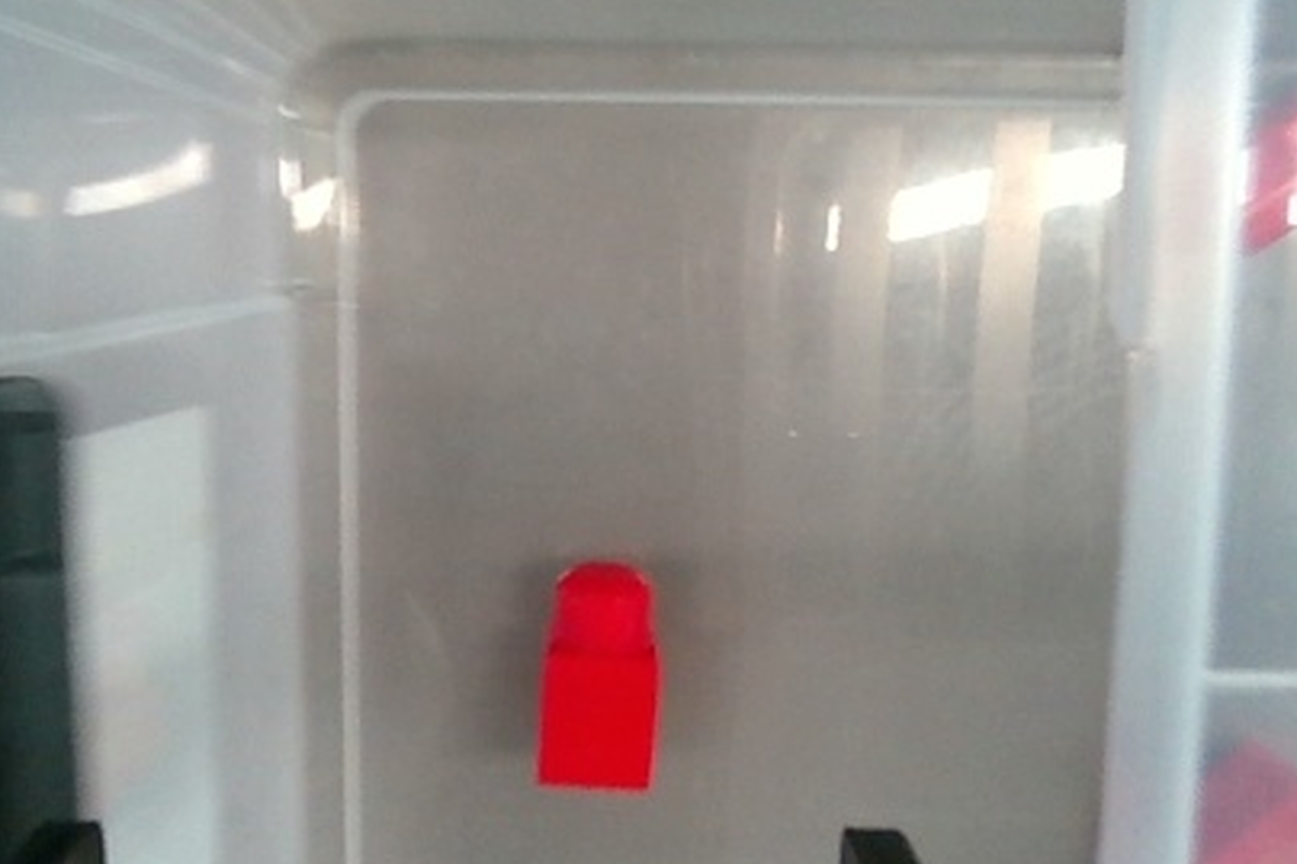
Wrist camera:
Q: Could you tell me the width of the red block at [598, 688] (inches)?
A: About 1.2 in
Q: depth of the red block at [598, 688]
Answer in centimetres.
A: About 32.8 cm
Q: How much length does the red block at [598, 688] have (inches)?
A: About 2.3 in
